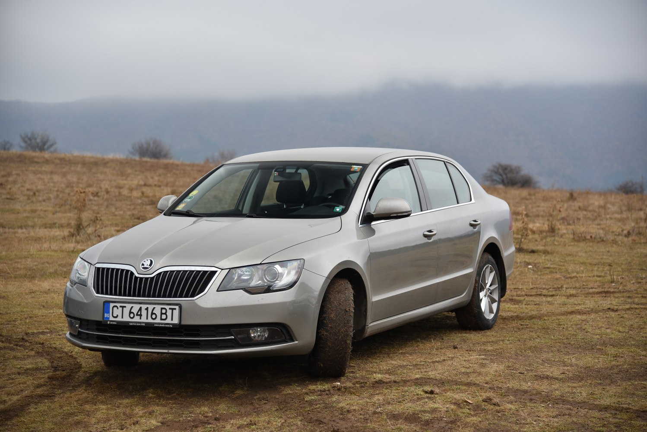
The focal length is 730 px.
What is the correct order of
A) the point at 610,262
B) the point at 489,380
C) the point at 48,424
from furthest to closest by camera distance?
the point at 610,262 > the point at 489,380 > the point at 48,424

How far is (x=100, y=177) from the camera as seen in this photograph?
3547cm

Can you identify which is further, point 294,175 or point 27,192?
point 27,192

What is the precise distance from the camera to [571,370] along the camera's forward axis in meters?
5.68

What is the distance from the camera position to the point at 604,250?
14.6 meters

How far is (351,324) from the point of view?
527 centimetres

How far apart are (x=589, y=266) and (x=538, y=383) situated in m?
7.60

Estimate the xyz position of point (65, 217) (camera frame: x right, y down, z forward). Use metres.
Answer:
(-7.44, 0.06, 21.00)

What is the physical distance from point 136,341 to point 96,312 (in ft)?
1.15

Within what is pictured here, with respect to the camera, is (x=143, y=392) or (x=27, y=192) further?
(x=27, y=192)

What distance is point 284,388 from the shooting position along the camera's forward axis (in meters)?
5.15

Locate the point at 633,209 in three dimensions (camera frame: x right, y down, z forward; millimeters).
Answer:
(10913, -235, 25672)

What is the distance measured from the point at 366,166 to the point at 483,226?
1.82 m

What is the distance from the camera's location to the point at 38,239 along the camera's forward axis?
15.3 m

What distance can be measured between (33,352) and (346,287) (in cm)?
298

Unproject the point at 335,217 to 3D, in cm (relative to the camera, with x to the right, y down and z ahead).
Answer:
(9, 1, 564)

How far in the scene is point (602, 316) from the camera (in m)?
8.03

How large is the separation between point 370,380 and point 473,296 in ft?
7.34

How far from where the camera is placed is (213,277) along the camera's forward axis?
15.7 ft

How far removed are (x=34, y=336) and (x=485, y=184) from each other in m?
50.5

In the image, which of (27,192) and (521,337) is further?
(27,192)

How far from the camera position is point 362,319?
222 inches

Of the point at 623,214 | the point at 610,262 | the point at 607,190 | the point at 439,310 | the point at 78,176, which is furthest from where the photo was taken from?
the point at 607,190
